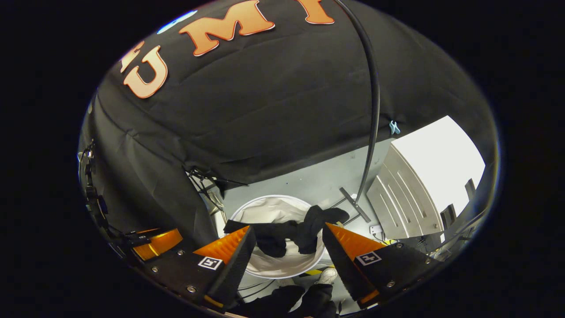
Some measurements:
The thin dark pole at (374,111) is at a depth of 10 in.
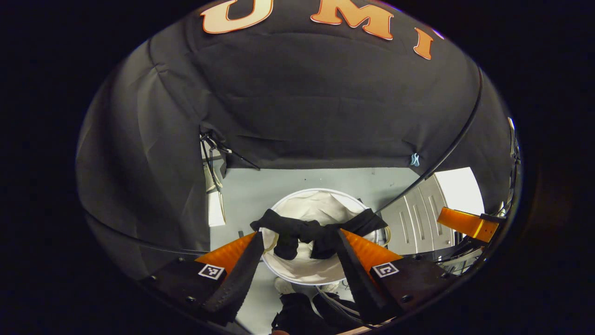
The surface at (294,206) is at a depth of 23 in.
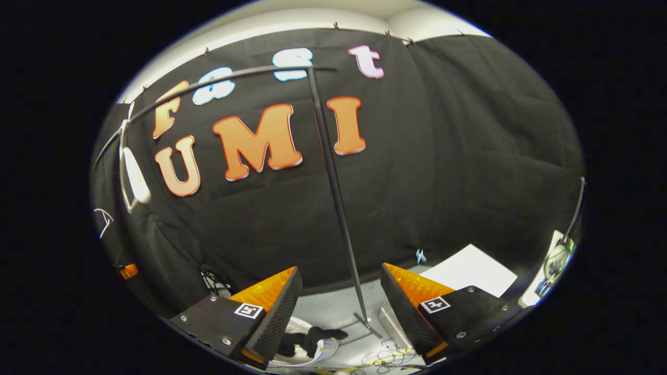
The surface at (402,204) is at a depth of 40 in.
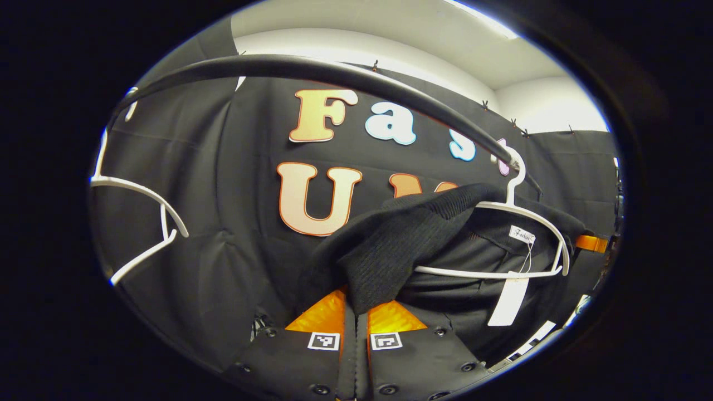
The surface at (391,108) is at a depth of 30 in.
